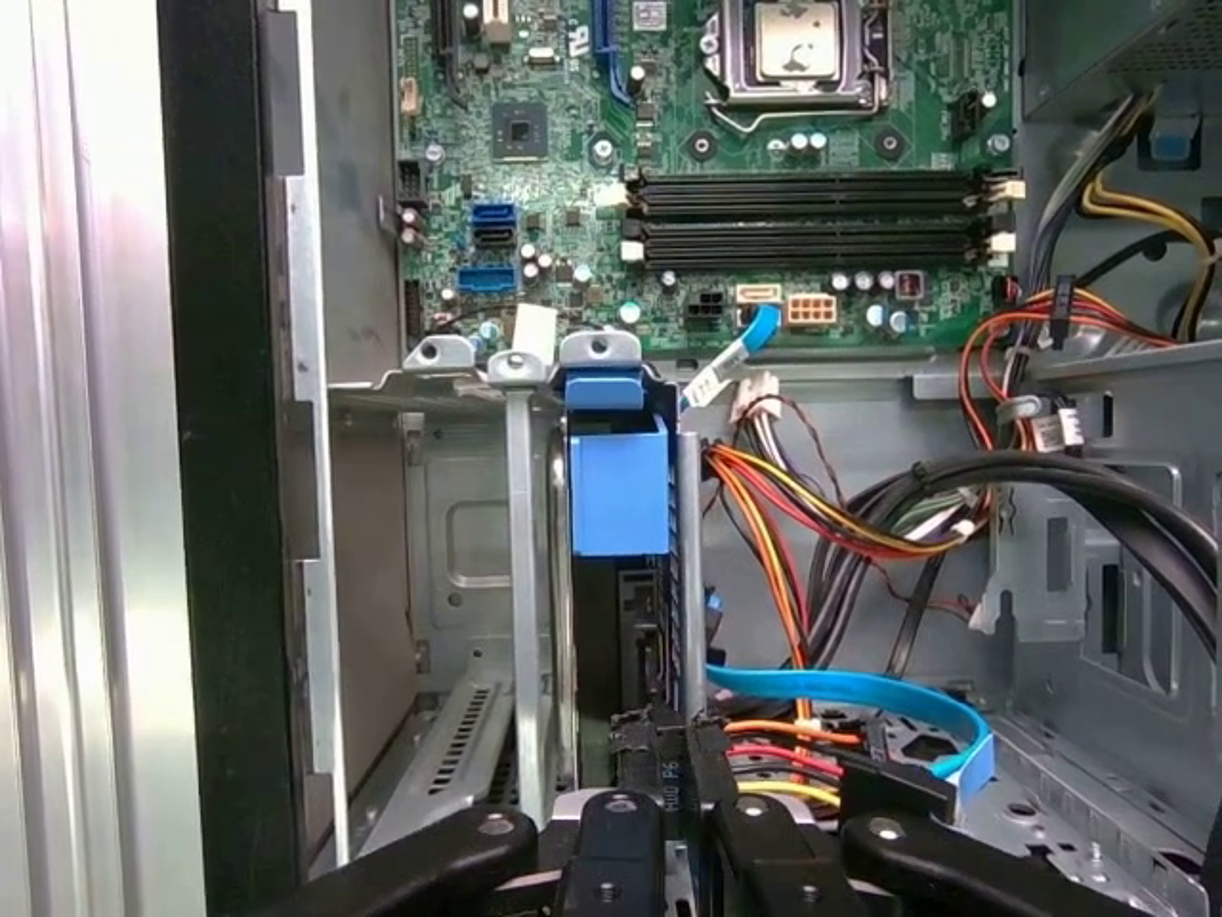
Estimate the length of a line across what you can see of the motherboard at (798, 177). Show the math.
Actual size: about 23.9 cm
Edges: (400, 177), (1014, 177)
Size in the image = 1014 - 400 = 614 px
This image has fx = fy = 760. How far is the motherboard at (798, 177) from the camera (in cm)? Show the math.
Depth = focal length * actual size / size in the image = 760 * 23.9 / 614 = 29.6 cm
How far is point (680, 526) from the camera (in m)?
0.17
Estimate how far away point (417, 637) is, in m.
0.32
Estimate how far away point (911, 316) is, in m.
0.30
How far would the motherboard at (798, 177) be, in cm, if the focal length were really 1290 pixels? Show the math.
Depth = focal length * actual size / size in the image = 1290 * 23.9 / 614 = 50.2 cm
